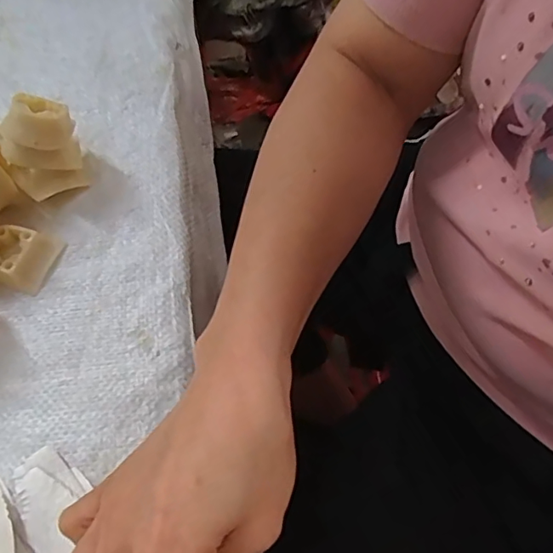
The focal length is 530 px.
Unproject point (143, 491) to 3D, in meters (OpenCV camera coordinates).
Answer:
(-0.050, 0.080, 0.194)

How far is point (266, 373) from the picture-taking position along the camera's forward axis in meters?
0.211

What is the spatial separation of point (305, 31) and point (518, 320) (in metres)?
1.251

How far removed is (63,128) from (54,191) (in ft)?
0.132

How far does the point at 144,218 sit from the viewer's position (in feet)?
1.089

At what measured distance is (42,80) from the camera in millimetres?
396

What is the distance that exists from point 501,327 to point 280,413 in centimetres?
14.9

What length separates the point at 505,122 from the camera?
0.248m

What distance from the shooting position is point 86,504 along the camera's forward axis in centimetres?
22.8

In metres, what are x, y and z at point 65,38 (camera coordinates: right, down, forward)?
(-0.168, -0.189, 0.417)

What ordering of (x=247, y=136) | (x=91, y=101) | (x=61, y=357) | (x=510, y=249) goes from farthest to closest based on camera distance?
1. (x=247, y=136)
2. (x=91, y=101)
3. (x=61, y=357)
4. (x=510, y=249)

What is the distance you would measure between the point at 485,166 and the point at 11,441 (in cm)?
29.2

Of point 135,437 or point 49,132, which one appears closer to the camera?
point 135,437

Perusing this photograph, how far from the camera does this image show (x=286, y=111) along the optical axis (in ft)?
0.952

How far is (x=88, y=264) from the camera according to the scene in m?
0.318

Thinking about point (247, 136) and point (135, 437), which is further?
point (247, 136)

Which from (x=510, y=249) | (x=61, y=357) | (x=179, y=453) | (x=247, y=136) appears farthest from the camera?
(x=247, y=136)

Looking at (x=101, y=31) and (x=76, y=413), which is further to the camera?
(x=101, y=31)

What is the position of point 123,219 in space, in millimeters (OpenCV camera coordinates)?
(-97, -36, 333)

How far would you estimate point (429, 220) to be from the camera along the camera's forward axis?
0.324 metres

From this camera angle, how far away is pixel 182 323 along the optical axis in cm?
29.9

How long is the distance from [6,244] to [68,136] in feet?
0.250

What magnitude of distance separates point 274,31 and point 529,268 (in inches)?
48.70
